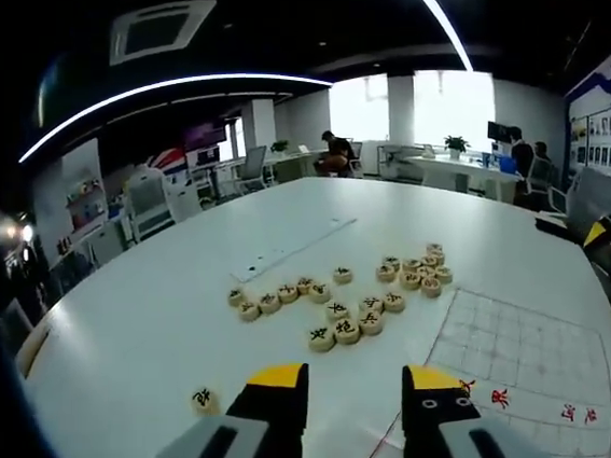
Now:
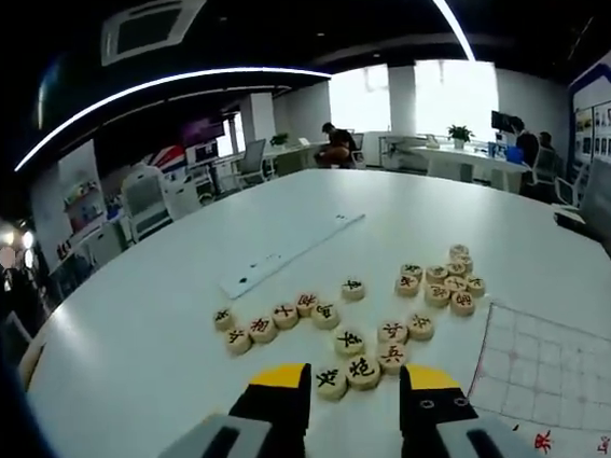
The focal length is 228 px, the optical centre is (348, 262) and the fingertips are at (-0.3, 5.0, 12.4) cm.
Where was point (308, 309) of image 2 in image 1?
[306, 288]
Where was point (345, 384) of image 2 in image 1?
[332, 338]
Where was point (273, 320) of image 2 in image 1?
[278, 296]
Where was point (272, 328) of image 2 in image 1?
[276, 301]
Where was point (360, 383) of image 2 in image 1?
[344, 337]
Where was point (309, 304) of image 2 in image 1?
[307, 284]
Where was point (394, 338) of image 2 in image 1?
[371, 308]
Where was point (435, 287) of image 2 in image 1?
[409, 273]
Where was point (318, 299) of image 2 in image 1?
[314, 281]
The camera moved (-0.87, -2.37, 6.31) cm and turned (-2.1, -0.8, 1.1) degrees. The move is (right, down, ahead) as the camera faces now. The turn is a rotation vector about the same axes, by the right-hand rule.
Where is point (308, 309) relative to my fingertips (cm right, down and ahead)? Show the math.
In image 1: (306, 288)
Lens distortion: small
With the camera's turn undone = (306, 288) rotated by (2.1, 0.8, -1.1) degrees = (310, 280)
Shift in y = 280 - 309 = -29 px
Pixels from centre = 280 - 262 = 18 px
Depth = (focal length * move down - pixels from centre * move ahead) / shift = (228 * (-2.37) - 18 * 6.31) / (-29) = (-540.36 - 113.58) / (-29) = -653.94 / (-29) = 22.5 cm
Right of the camera = (x - centre x) * depth / focal length = (308 - 348) * 22.5 / 228 = -3.9 cm
Down from the camera = (y - centre y) * depth / focal length = (309 - 262) * 22.5 / 228 = 4.6 cm
Offset = (right, down, depth) - fingertips = (-3.9, 4.6, 22.5) - (-0.3, 5.0, 12.4) = (-3.6, -0.4, 10.1) cm
Is that point where the fingertips would close? no
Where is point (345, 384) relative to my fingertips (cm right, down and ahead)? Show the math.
In image 1: (332, 338)
Lens distortion: too large to triangulate
Estimated depth ≈ 15.3 cm
Right of the camera ≈ -0.2 cm
Down from the camera ≈ 9.1 cm
Offset = (right, down, depth) - fingertips = (-0.2, 9.1, 15.3) - (-0.3, 5.0, 12.4) = (0.1, 4.1, 2.9) cm
Is that point where the fingertips would close? no
